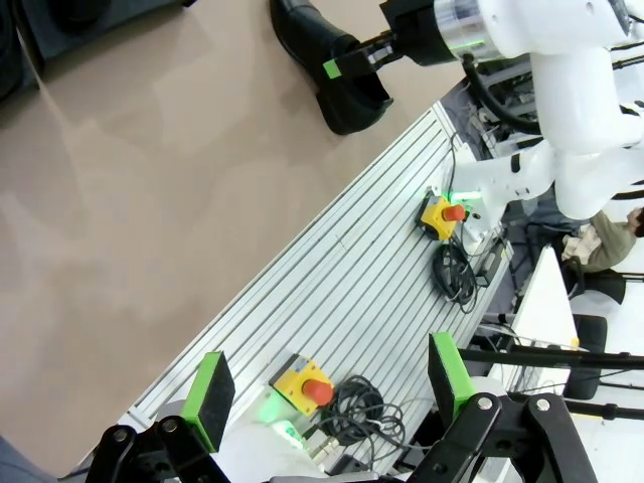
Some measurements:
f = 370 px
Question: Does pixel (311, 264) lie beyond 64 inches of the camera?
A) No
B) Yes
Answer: A) No

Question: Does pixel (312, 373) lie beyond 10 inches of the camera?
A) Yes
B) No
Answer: A) Yes

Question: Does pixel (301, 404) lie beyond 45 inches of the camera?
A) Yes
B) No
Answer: B) No

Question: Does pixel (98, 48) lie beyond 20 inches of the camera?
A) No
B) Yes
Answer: A) No

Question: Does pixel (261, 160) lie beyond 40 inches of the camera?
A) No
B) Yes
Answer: A) No

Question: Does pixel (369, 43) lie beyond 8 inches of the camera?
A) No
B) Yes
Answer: B) Yes

